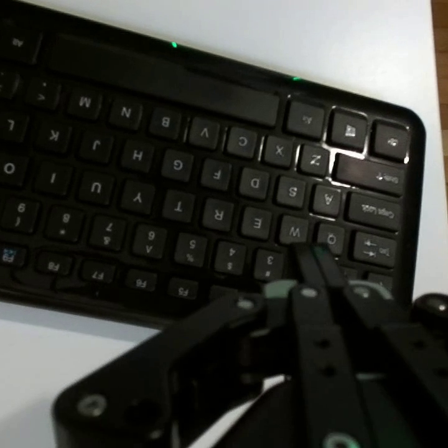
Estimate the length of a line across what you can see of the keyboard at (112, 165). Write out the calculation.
Physical span ≈ 13.6 cm
Opposite edges: (88, 314), (135, 34)
Apparent span = √((135 − 88)² + (314 − 34)²) = 284 px
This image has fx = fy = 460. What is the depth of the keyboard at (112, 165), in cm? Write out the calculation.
Distance = focal length × physical span / apparent span = 460 × 13.6 / 284 = 22.0 cm
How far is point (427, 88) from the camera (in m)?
0.261
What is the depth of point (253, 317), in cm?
11.6
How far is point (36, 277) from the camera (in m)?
0.198
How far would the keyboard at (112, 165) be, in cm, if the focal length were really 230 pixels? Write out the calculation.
Distance = focal length × physical span / apparent span = 230 × 13.6 / 284 = 11.0 cm
